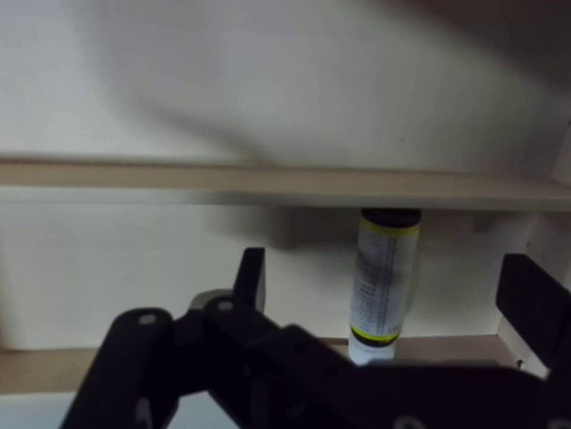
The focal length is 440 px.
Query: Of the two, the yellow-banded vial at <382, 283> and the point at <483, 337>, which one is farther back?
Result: point at <483, 337>
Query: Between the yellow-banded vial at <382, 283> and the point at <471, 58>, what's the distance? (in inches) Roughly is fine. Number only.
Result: 4
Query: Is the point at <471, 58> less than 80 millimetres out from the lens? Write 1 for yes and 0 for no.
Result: 0
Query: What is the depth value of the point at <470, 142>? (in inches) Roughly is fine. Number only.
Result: 7
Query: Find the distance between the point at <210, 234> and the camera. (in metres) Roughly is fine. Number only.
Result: 0.18
